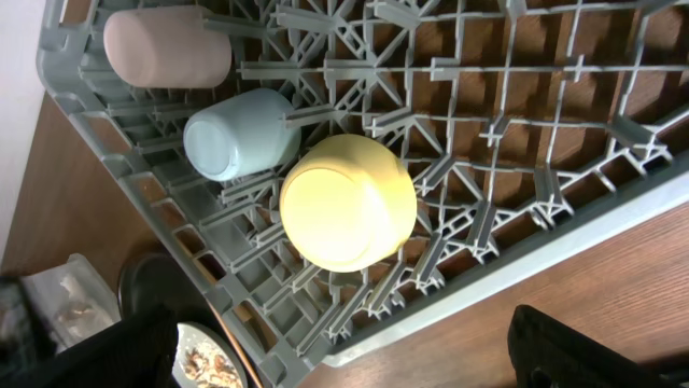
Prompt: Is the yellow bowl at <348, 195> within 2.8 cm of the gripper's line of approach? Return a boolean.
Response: False

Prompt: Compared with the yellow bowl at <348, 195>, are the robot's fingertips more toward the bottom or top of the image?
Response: Bottom

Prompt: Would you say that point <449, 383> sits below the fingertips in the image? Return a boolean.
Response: True

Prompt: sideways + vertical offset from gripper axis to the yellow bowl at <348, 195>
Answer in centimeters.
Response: 0.4 cm right, 3.8 cm down

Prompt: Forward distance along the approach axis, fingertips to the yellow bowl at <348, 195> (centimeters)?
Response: 16.4 cm

